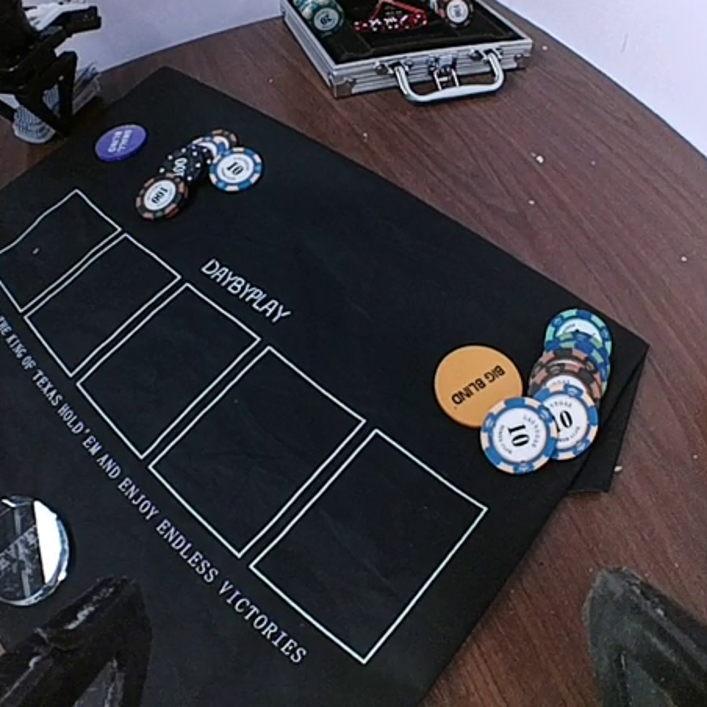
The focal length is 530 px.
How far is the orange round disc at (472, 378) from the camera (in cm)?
29.7
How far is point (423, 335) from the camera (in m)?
0.30
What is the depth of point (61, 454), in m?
0.26
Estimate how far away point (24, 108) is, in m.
0.39
